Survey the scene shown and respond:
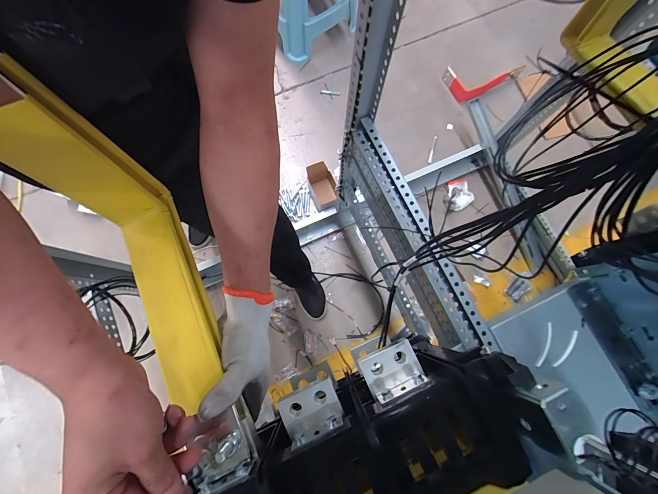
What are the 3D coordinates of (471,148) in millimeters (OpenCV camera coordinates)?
(578, -397, 1196)

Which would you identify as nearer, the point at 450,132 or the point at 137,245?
the point at 137,245

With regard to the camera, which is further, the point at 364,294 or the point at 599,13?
the point at 364,294

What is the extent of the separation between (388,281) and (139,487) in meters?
0.72

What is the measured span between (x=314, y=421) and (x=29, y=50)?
1.236 ft

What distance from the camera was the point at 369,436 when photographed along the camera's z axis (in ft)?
0.81

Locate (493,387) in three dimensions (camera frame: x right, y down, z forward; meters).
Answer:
(0.140, 0.120, 0.252)

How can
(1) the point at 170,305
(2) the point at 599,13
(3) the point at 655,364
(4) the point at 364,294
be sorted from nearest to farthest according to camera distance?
1. (1) the point at 170,305
2. (2) the point at 599,13
3. (3) the point at 655,364
4. (4) the point at 364,294

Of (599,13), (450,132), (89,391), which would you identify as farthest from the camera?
(450,132)

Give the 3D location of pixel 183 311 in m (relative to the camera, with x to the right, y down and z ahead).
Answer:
(-0.163, 0.072, 0.331)

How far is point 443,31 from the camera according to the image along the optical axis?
4.684 feet

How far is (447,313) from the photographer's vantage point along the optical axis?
1.833ft

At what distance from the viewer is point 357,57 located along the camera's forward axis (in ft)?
1.49

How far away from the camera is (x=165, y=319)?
33.0 cm

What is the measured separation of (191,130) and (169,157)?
0.04m

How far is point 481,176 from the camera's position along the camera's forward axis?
124.5 centimetres

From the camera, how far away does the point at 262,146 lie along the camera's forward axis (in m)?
0.29

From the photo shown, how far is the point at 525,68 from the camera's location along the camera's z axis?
4.125 ft

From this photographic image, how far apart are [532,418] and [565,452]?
0.03m

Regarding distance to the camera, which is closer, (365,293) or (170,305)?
(170,305)

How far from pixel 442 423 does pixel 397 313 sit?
0.84 m

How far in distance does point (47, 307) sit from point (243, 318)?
0.17 meters

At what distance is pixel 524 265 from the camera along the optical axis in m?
1.14
